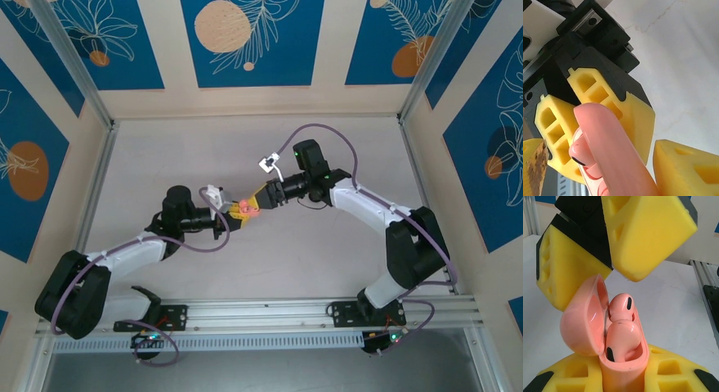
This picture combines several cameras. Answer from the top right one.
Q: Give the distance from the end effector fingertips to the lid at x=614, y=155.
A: 16 mm
